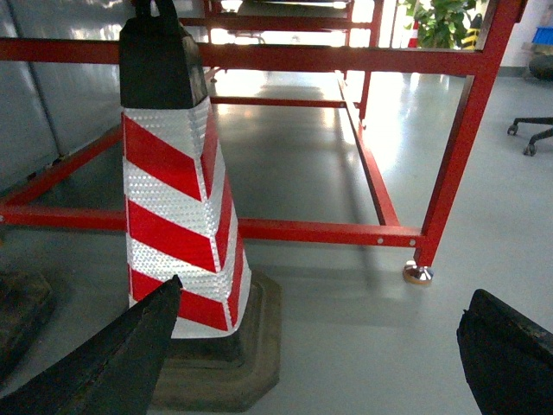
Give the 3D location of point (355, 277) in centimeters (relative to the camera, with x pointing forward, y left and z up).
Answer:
(94.7, -19.9, -17.2)

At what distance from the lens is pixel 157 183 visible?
20.29 inches

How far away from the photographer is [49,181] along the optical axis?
112.0 cm

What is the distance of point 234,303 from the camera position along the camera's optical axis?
65.2cm

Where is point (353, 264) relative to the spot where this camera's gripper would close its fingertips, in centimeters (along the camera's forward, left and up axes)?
(89.4, -19.5, -12.0)

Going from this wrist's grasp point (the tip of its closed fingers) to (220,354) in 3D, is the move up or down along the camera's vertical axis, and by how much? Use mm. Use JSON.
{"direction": "down", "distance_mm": 251}

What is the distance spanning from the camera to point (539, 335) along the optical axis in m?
0.078

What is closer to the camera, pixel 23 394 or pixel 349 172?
pixel 23 394

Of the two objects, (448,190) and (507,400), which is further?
(448,190)

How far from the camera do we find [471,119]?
2.260 ft

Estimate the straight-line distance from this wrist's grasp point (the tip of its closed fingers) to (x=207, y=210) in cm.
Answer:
45.4

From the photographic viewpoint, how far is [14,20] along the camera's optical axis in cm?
109.2

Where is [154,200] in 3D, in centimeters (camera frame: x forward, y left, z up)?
(52.7, 19.6, 2.2)

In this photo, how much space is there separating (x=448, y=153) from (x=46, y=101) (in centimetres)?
135.4

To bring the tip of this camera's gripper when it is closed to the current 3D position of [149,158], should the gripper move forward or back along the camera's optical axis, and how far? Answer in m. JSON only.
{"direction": "forward", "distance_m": 0.399}

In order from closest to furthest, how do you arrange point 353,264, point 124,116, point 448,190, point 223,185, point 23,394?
point 23,394 < point 124,116 < point 223,185 < point 448,190 < point 353,264

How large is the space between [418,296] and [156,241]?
2.169 feet

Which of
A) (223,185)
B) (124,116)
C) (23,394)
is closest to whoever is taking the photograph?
(23,394)

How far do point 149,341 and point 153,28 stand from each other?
469 millimetres

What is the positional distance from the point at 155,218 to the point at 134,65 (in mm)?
221

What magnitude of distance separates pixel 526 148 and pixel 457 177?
1413 millimetres

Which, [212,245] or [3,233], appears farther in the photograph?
[3,233]

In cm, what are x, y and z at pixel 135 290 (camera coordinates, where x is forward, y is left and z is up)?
(60.3, 25.8, -13.4)

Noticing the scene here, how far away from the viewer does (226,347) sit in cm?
67.0

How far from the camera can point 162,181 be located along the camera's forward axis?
0.514 meters

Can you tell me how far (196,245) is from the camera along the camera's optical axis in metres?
0.560
